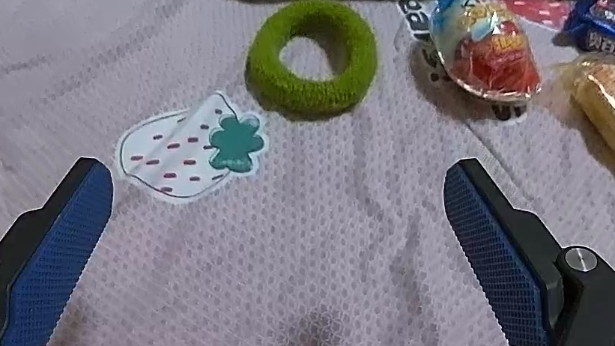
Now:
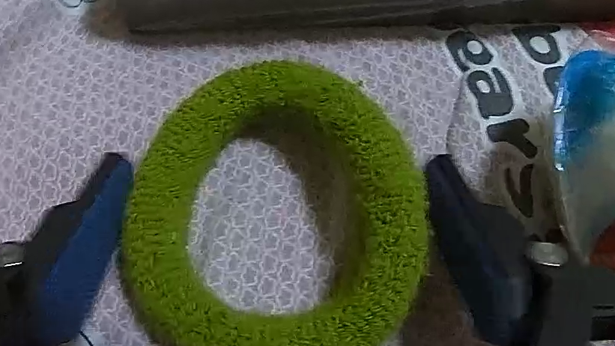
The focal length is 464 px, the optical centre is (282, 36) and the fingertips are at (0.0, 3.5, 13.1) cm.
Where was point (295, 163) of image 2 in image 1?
[322, 44]
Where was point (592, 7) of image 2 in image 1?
out of view
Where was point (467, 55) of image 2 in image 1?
[408, 7]
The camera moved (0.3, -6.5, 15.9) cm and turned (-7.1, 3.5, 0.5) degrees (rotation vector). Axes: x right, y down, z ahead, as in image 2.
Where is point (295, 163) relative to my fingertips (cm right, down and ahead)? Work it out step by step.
Match in image 1: (322, 44)
Lens distortion: small
Without the rotation = (322, 44) rotated by (7.1, -3.5, -0.5) degrees = (293, -14)
Disparity in y = -14 - 163 = -177 px
Pixels from centre = -14 - 36 = -50 px
Depth = (focal length * move down - pixels from centre * move ahead) / disparity = (464 * (-6.5) - (-50) * 15.9) / (-177) = (-3016 - (-795)) / (-177) = -2221 / (-177) = 12.5 cm
Right of the camera = (x - centre x) * depth / focal length = (295 - 282) * 12.5 / 464 = 0.4 cm
Down from the camera = (y - centre y) * depth / focal length = (163 - 36) * 12.5 / 464 = 3.4 cm
Offset = (right, down, depth) - fingertips = (0.4, 3.4, 12.5) - (0.0, 3.5, 13.1) = (0.4, -0.1, -0.6) cm
Is that point where the fingertips would close? yes
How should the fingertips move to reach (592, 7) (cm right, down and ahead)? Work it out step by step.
Match in image 1: out of view, so can't triangulate
Estimated depth ≈ 15.2 cm
Right of the camera ≈ 12.1 cm
Down from the camera ≈ -1.1 cm
Offset = (right, down, depth) - fingertips = (12.1, -1.1, 15.2) - (0.0, 3.5, 13.1) = (12.1, -4.6, 2.1) cm
Is that point where the fingertips would close? no
